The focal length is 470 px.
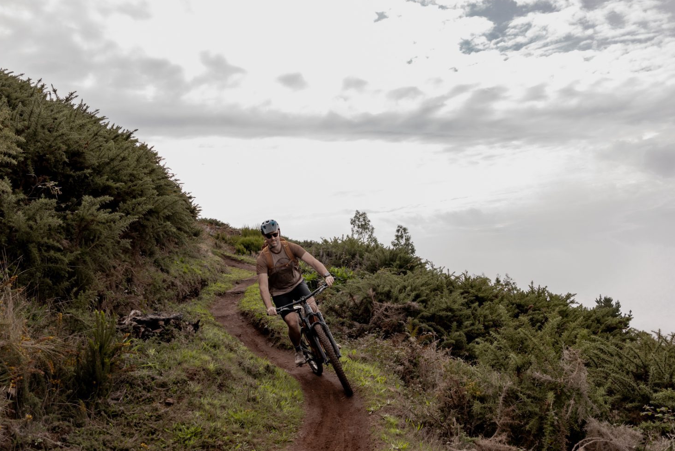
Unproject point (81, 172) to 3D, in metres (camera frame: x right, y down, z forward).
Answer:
(-5.18, -1.05, 9.40)

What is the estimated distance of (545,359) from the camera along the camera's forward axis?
281 inches

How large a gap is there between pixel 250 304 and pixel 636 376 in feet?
30.8

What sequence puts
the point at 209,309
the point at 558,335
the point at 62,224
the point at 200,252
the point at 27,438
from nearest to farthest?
1. the point at 27,438
2. the point at 62,224
3. the point at 558,335
4. the point at 209,309
5. the point at 200,252

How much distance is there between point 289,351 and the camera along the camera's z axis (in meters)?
10.8

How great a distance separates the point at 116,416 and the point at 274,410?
228 cm

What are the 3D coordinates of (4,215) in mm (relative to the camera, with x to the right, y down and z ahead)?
(-5460, -165, 7573)

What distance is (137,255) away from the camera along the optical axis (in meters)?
11.0

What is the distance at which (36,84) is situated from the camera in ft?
41.4

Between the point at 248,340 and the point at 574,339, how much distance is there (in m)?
7.43

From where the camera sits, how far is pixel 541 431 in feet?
20.7

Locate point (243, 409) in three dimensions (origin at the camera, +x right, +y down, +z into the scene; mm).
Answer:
(-1410, 2745, 6870)

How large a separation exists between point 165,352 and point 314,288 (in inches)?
295

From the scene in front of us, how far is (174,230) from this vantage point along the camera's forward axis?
457 inches

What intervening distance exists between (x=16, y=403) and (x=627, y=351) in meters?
9.40

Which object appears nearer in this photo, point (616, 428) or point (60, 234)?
point (616, 428)

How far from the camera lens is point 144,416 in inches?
241

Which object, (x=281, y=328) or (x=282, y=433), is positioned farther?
(x=281, y=328)

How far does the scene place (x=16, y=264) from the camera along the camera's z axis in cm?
733

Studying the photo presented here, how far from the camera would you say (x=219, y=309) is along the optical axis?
13574 millimetres

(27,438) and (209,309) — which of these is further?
(209,309)

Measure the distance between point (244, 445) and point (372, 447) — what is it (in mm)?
1714

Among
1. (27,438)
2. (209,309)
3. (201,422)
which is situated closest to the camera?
(27,438)
